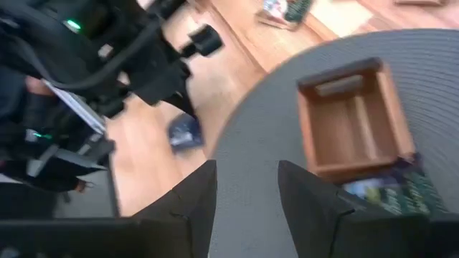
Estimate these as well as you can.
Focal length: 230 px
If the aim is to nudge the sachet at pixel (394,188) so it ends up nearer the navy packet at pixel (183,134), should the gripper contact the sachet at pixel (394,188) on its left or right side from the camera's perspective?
right

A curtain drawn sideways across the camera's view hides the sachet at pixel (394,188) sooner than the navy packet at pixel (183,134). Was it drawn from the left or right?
right

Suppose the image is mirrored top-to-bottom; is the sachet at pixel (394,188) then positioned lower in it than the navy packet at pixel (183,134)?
no

